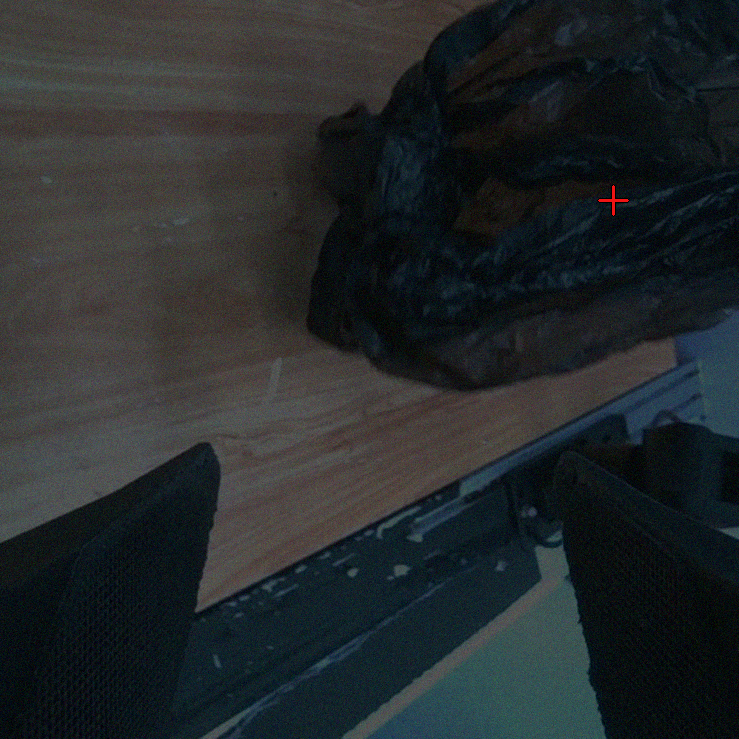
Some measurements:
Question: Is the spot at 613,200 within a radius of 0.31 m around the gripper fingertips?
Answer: Yes

